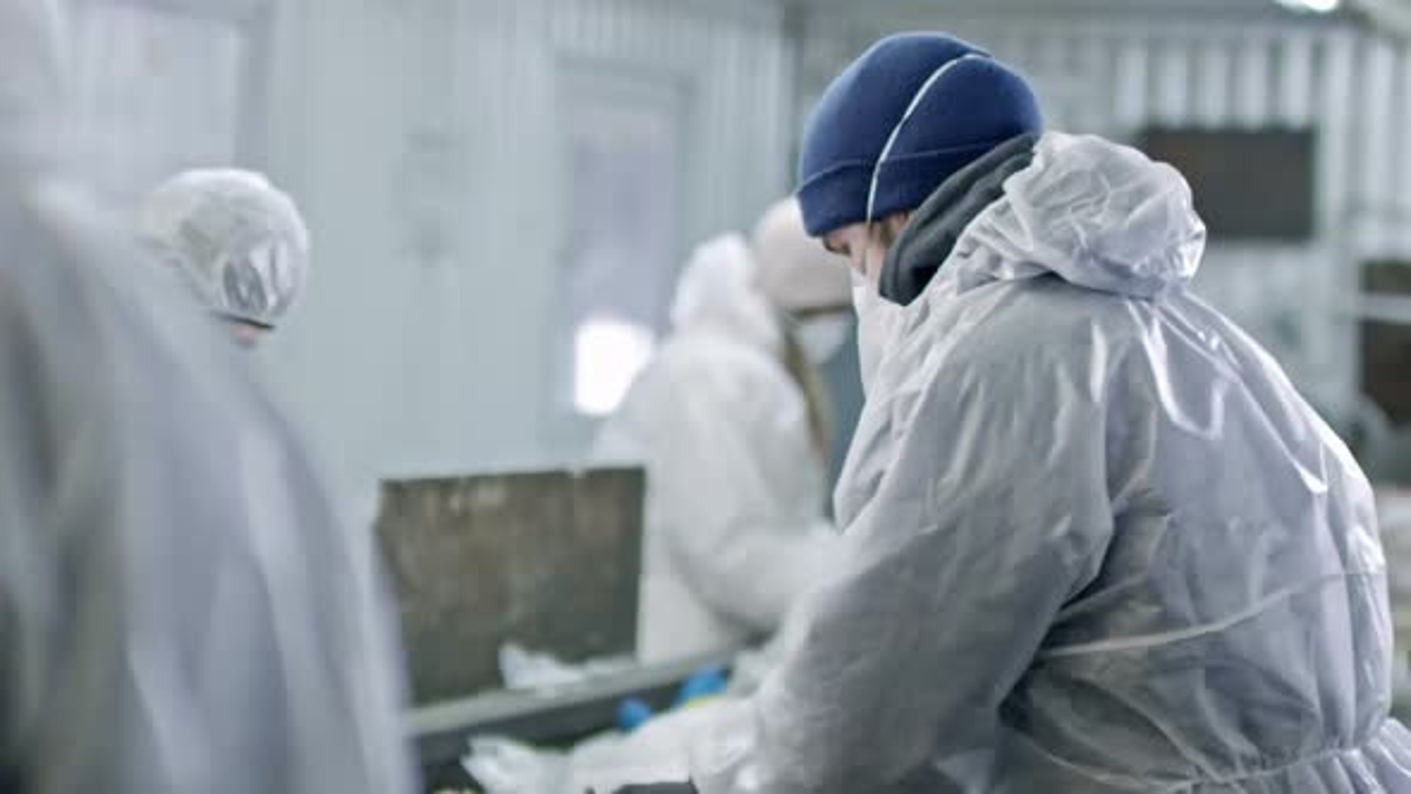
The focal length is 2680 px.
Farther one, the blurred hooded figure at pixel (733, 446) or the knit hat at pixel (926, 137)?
I think the blurred hooded figure.
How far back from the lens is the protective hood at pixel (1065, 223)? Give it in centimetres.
About 271.0 cm.
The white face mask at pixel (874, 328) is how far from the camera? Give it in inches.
I'd estimate 123.8 in.
